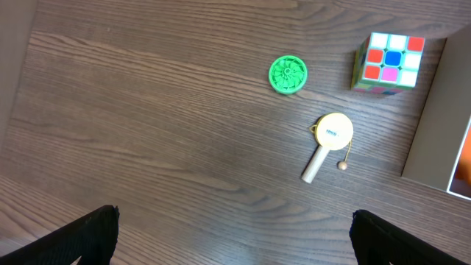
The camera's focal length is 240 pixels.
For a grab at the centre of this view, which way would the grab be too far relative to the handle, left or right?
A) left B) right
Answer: A)
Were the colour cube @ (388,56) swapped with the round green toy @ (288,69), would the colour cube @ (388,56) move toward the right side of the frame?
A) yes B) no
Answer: B)
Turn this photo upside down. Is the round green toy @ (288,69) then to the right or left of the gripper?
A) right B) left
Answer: B)
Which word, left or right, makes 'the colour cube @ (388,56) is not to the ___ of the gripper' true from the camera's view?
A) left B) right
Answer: A)
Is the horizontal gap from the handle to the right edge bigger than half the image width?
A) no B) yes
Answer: A)
